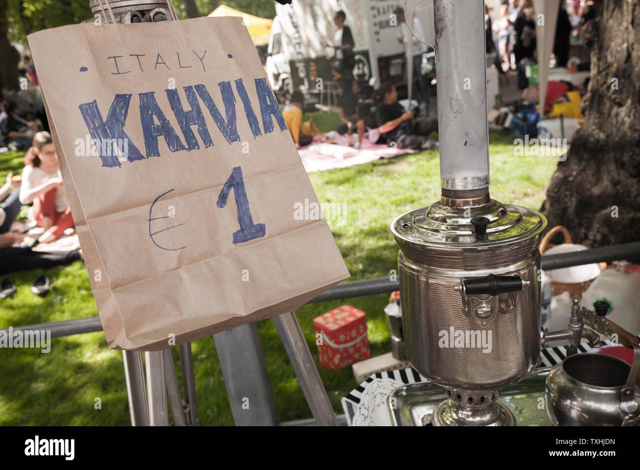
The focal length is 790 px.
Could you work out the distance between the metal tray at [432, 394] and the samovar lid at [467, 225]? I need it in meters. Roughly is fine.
0.4 m.
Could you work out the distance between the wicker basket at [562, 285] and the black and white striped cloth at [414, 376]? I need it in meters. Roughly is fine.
0.9 m.
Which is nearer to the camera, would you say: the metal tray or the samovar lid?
The samovar lid.
